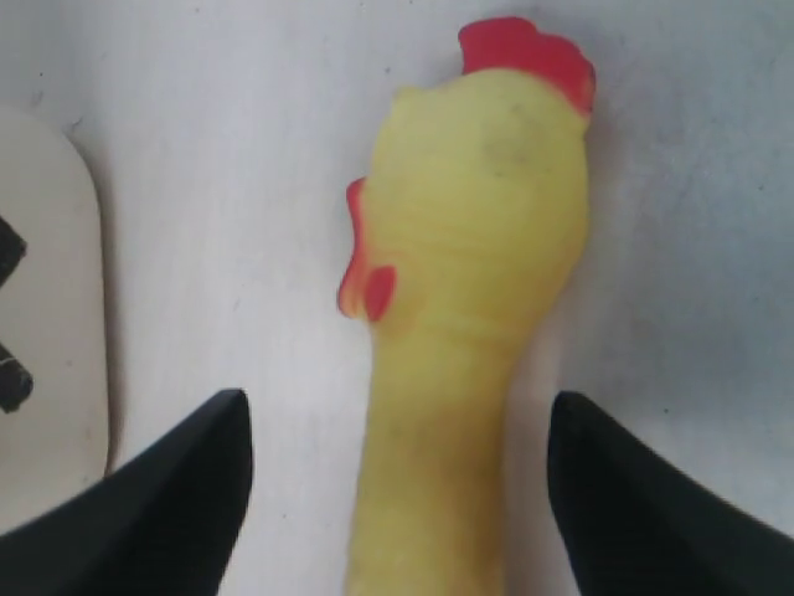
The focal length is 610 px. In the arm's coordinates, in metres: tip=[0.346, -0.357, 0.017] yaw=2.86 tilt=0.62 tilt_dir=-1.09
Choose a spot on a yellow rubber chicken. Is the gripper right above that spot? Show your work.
Yellow rubber chicken: pixel (469, 204)
Going straight down, the gripper lands at: (403, 432)
Offset right in the image ≈ 0.017 m
Offset up in the image ≈ 0.041 m
Image right, in the arm's axes = (cos(yaw), sin(yaw)) = (cos(2.86), sin(2.86)) = (-0.961, 0.278)
Image up, in the arm's axes = (-sin(yaw), cos(yaw)) = (-0.278, -0.961)
Move = offset right × image right + offset up × image up = 0.017 × (-0.961, 0.278) + 0.041 × (-0.278, -0.961) = (-0.028, -0.035) m
Target = tip + move = (0.346, -0.357) + (-0.028, -0.035) = (0.318, -0.392) m
Length of the move = √((-0.028)² + (-0.035)²) = 0.045 m
Lined up (within 0.02 m)? 0.045 ≥ 0.02, so no
